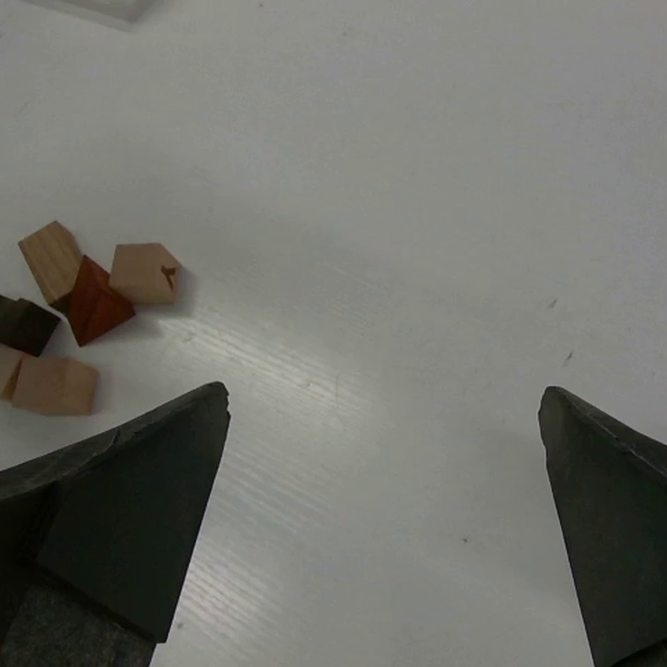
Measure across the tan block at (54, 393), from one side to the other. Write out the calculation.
True size: about 3.3 cm
Opposite edges: (50, 414), (61, 358)
Apparent size = sqrt((61 - 50)^2 + (414 - 358)^2) = 57 px
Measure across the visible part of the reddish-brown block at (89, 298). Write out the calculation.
True size: about 3.7 cm
Opposite edges: (77, 277), (108, 330)
Apparent size = sqrt((108 - 77)^2 + (330 - 277)^2) = 61 px
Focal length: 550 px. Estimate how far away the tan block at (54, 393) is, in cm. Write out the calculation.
Distance from the camera = focal length * true size / apparent size = 550 * 3.3 / 57 = 31.8 cm
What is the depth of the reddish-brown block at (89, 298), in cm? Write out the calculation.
Distance from the camera = focal length * true size / apparent size = 550 * 3.7 / 61 = 33.4 cm
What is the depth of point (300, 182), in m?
0.39
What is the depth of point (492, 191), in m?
0.37
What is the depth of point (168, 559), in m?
0.11
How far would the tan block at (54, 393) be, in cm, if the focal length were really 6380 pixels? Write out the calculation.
Distance from the camera = focal length * true size / apparent size = 6380 * 3.3 / 57 = 369.4 cm
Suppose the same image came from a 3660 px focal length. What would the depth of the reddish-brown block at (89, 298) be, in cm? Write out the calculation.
Distance from the camera = focal length * true size / apparent size = 3660 * 3.7 / 61 = 222.0 cm
